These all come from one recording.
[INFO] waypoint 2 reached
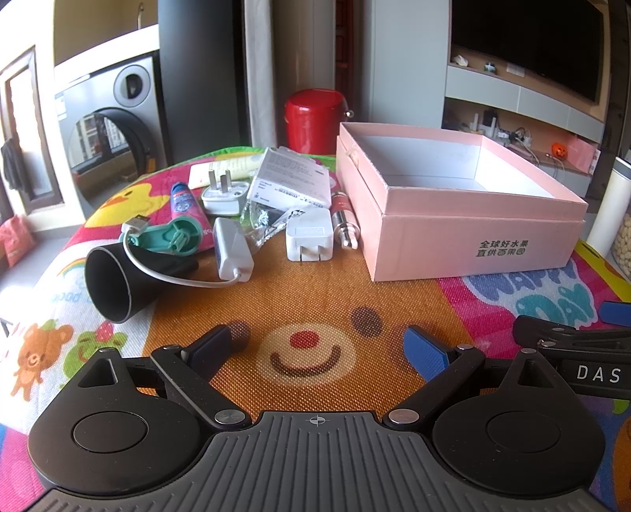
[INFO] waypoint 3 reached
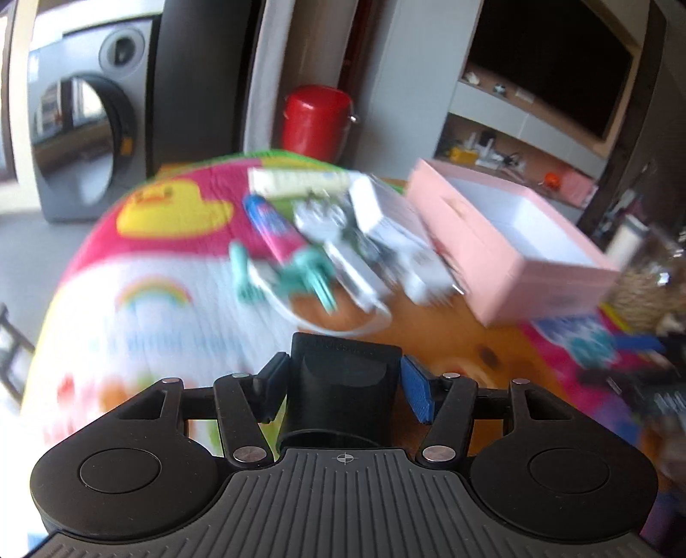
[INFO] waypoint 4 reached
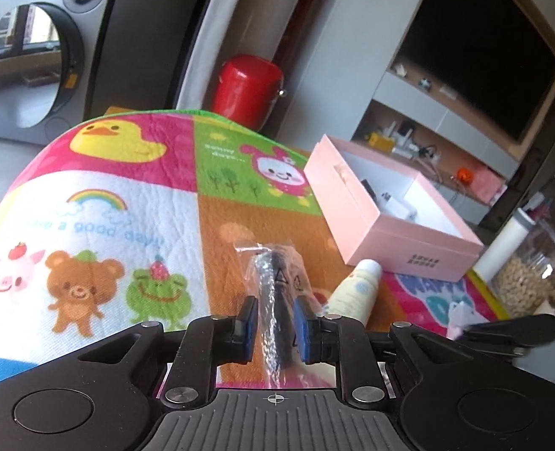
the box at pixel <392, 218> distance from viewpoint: 0.29 m
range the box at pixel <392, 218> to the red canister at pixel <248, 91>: 1.00 m
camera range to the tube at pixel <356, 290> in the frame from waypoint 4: 0.25 m
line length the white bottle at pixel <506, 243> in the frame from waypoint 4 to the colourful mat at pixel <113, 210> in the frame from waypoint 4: 0.81 m
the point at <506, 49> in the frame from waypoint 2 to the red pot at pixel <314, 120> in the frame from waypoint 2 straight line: 1.48 m
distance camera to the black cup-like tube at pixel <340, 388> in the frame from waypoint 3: 0.12 m
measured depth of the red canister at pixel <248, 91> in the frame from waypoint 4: 1.13 m
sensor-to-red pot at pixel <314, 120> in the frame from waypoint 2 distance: 1.03 m
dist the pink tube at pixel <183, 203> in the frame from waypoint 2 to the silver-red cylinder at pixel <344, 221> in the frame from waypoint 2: 0.15 m
